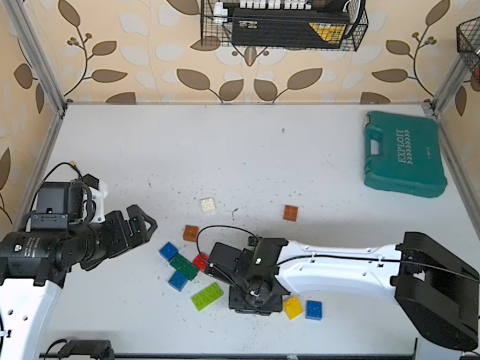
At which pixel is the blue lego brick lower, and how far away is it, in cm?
(314, 310), 83.2 cm
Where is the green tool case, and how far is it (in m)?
(404, 152), 1.040 m
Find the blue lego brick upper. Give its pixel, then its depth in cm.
(168, 250), 91.5 cm
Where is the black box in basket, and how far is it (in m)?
(332, 16), 0.841 m
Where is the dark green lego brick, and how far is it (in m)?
(185, 267), 0.897 m
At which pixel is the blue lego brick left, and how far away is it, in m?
(177, 280), 0.867 m
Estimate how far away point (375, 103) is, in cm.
125.6
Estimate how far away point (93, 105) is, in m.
1.25
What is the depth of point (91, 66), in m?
1.15
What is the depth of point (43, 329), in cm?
46.2
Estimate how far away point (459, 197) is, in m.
1.03
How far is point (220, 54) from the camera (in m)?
1.12
